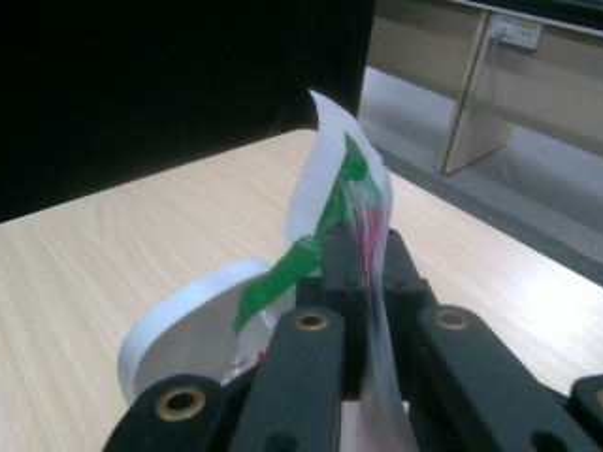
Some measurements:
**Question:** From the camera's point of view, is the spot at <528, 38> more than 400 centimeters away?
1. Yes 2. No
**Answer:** 2. No

